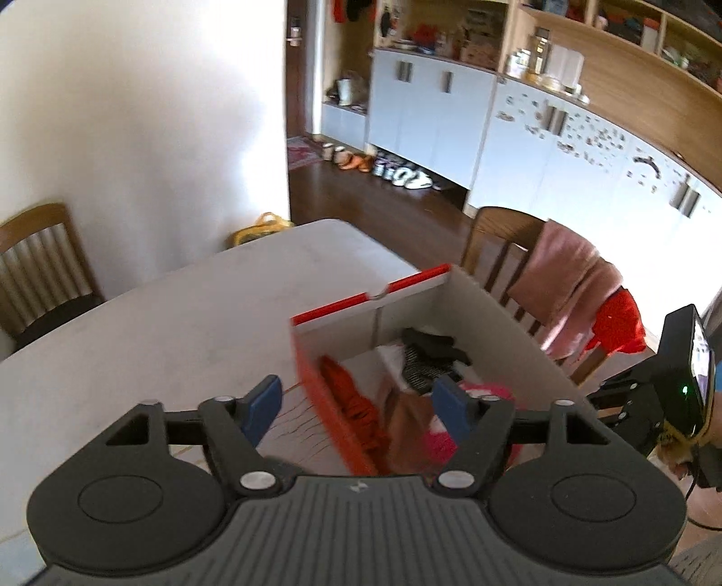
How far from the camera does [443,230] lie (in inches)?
77.26

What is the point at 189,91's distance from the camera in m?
0.82

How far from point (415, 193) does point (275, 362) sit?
82.80 inches

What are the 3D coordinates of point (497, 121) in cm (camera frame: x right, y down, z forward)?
(77.2, -99.0, 156.1)

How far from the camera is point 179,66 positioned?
0.73 m

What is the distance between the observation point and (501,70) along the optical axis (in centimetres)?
139.7

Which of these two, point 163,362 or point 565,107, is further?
point 565,107

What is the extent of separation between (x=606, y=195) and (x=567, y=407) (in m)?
1.77

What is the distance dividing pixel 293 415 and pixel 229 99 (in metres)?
1.05

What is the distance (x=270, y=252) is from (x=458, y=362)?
35.0 cm

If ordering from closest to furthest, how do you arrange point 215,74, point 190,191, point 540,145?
1. point 215,74
2. point 190,191
3. point 540,145

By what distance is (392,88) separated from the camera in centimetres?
197.3

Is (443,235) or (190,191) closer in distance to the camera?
(190,191)

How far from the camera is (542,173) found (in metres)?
1.52

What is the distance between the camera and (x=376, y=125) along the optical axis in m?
2.27

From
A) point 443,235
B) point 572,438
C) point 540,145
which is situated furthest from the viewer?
point 443,235

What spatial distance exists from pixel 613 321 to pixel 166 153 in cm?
129.3

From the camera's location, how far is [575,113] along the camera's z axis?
1.21 m

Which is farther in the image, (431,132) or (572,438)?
(431,132)

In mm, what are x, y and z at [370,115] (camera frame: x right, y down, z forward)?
(93, -1385, 2267)

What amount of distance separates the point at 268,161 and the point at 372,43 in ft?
5.06

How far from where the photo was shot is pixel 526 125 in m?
1.45

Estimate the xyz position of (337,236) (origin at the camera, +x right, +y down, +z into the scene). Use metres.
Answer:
(-0.036, -0.111, 0.584)
